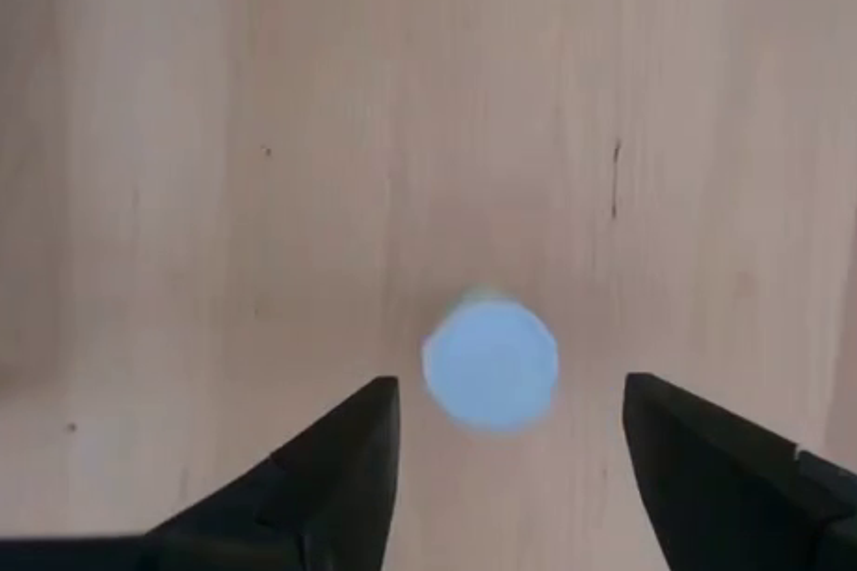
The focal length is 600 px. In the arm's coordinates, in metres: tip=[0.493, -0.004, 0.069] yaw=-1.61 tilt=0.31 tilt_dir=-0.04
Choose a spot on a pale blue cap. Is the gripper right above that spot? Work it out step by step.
Pale blue cap: pixel (491, 361)
Where the gripper would land: (515, 389)
Gap right in the image: about -0.005 m
Gap up in the image: about 0.006 m
Image right, in the arm's axes = (cos(yaw), sin(yaw)) = (cos(-1.61), sin(-1.61)) = (-0.039, -0.999)
Image up, in the arm's axes = (-sin(yaw), cos(yaw)) = (0.999, -0.039)
Move = gap right * image right + gap up * image up = -0.005 * (-0.039, -0.999) + 0.006 * (0.999, -0.039) = (0.006, 0.005) m
Goal = tip + move = (0.493, -0.004) + (0.006, 0.005) = (0.499, 0.001) m
Distance to move = sqrt(0.006^2 + 0.005^2) = 0.008 m
Lined up (within 0.02 m)? 0.008 < 0.02, so yes
